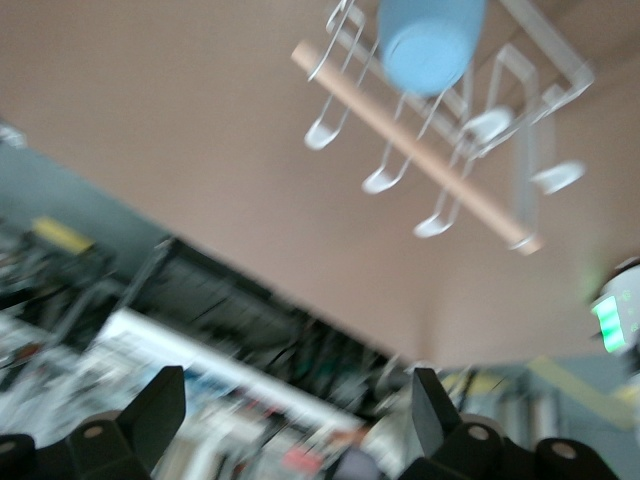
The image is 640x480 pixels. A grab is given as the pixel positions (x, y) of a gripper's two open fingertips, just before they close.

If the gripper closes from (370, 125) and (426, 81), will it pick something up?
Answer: Yes

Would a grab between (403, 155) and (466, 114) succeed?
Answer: Yes

